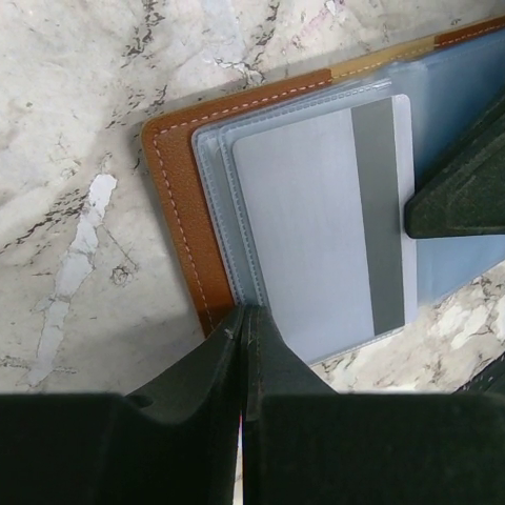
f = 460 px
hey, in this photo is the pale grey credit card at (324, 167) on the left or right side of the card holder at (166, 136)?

right

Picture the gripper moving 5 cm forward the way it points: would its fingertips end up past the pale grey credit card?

Yes

